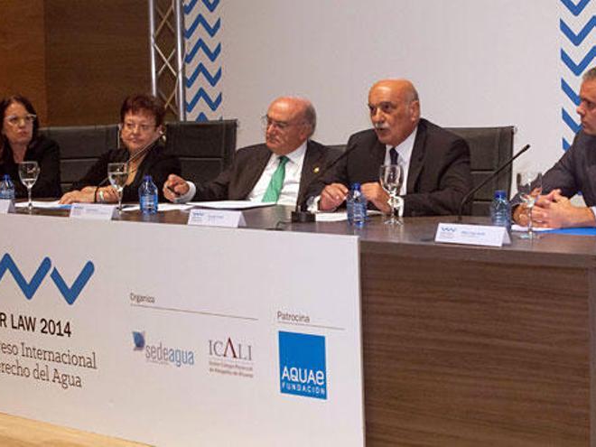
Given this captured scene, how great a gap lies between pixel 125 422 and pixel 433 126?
4.80 feet

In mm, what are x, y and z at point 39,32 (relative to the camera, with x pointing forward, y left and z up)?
(6707, 1551, 1148)

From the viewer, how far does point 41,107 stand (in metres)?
6.75

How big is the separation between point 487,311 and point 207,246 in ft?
2.93

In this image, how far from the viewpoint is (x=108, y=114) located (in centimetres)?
697

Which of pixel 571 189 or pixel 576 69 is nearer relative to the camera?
pixel 571 189

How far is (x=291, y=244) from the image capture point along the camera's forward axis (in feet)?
9.59

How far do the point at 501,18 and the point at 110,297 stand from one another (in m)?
2.75

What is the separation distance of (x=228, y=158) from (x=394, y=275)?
218 centimetres

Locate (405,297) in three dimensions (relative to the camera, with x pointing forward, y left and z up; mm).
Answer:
(2737, -262, -181)

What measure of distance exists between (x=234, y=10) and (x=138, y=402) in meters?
3.66

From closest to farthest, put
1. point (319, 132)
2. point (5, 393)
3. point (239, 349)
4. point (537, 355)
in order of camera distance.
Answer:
point (537, 355) → point (239, 349) → point (5, 393) → point (319, 132)

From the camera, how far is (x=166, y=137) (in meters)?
5.02

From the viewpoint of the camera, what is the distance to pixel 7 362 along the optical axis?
3.79 metres

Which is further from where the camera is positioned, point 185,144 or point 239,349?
point 185,144

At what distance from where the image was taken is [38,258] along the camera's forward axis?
3608 mm

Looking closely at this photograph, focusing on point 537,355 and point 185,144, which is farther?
point 185,144

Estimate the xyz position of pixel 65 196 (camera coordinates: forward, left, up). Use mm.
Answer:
(4266, 887, 103)

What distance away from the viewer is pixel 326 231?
294cm

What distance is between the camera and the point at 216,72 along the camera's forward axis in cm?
667

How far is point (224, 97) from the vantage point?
663 cm

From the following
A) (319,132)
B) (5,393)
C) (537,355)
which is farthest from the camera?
(319,132)

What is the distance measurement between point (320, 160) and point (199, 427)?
1427 millimetres
